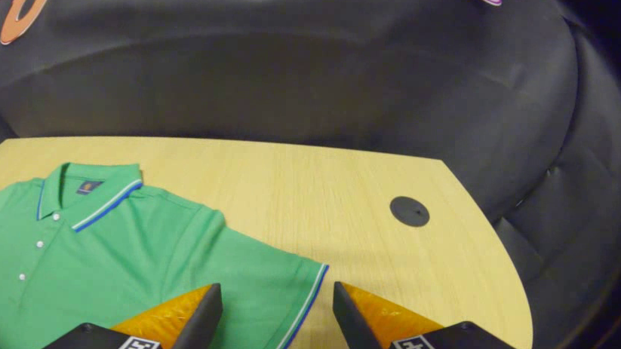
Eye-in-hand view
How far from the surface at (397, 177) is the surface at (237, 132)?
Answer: 256 mm
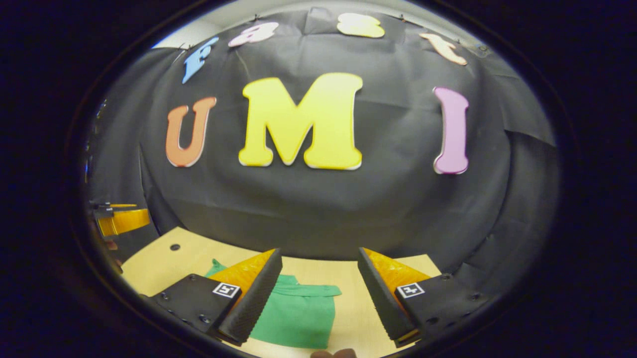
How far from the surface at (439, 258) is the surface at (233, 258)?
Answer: 796 mm
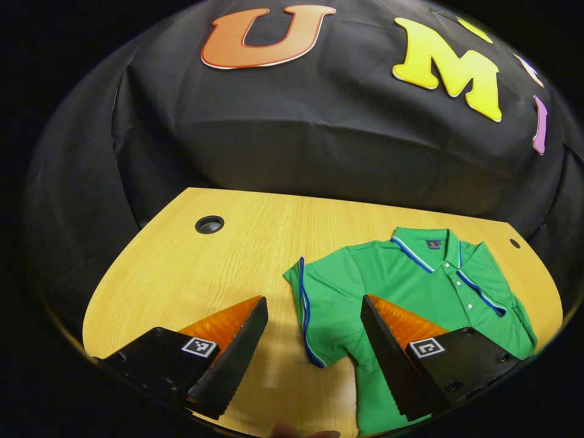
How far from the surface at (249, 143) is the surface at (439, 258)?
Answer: 434 mm
